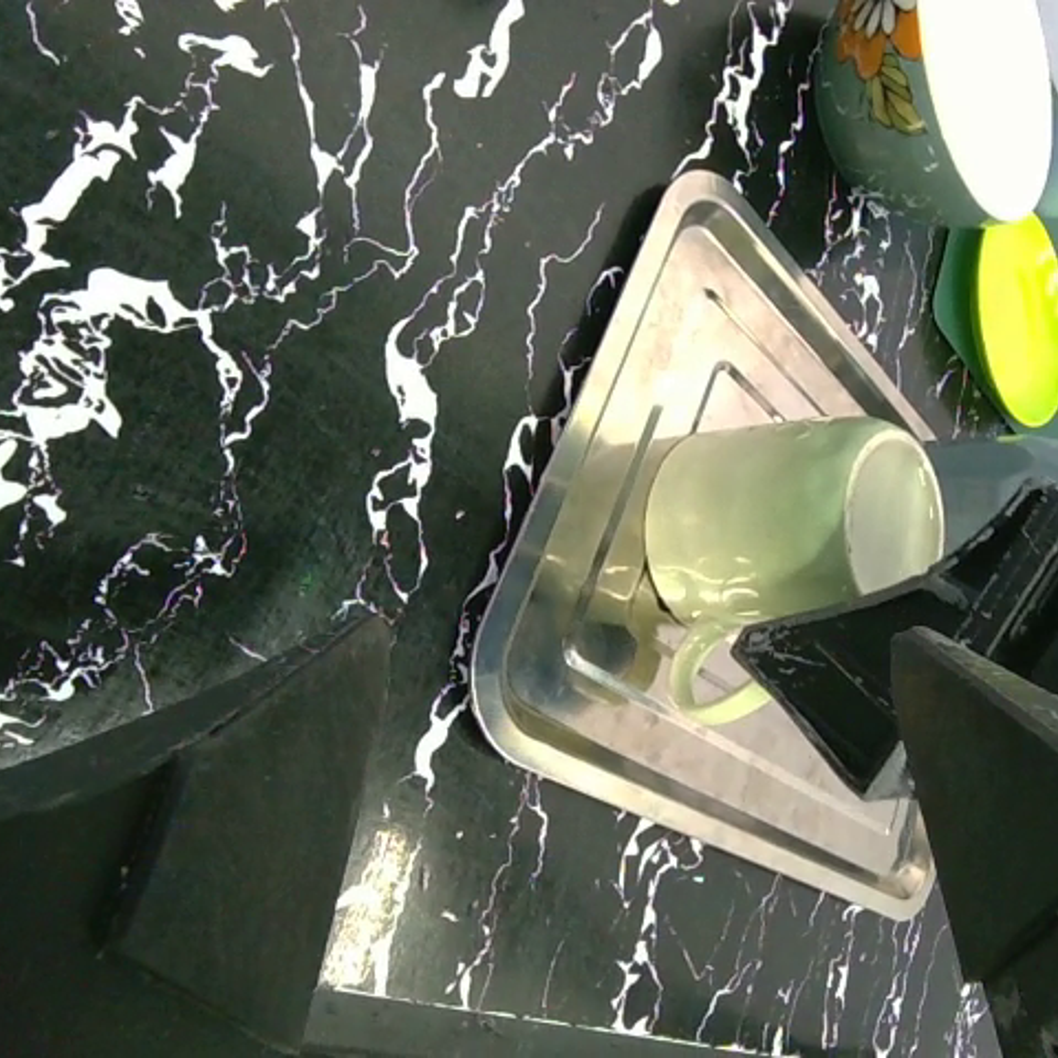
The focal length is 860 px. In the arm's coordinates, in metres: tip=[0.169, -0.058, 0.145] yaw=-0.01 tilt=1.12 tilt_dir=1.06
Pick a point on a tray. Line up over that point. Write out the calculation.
Tray: at (724, 340)
Going straight down, the gripper lands at: (307, 616)
Error right in the image ≈ 0.183 m
Error up in the image ≈ 0.118 m
Image right, in the arm's axes = (cos(yaw), sin(yaw)) = (cos(-0.01), sin(-0.01)) = (1.000, -0.010)
Image up, in the arm's axes = (-sin(yaw), cos(yaw)) = (0.010, 1.000)
Move = error right × image right + error up × image up = 0.183 × (1.000, -0.010) + 0.118 × (0.010, 1.000) = (0.184, 0.116) m
New position = tip + move = (0.169, -0.058) + (0.184, 0.116) = (0.353, 0.058) m
Distance to move = √(0.184² + 0.116²) = 0.218 m
Lined up before the move (within 0.02 m)? 0.218 ≥ 0.02, so no
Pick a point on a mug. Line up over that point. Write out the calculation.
Mug: at (781, 519)
Going straight down, the gripper lands at: (307, 616)
Error right in the image ≈ 0.137 m
Error up in the image ≈ 0.032 m
Image right, in the arm's axes = (cos(yaw), sin(yaw)) = (cos(-0.01), sin(-0.01)) = (1.000, -0.010)
Image up, in the arm's axes = (-sin(yaw), cos(yaw)) = (0.010, 1.000)
Move = error right × image right + error up × image up = 0.137 × (1.000, -0.010) + 0.032 × (0.010, 1.000) = (0.137, 0.031) m
New position = tip + move = (0.169, -0.058) + (0.137, 0.031) = (0.306, -0.027) m
Distance to move = √(0.137² + 0.031²) = 0.140 m
Lined up before the move (within 0.02 m)? 0.140 ≥ 0.02, so no
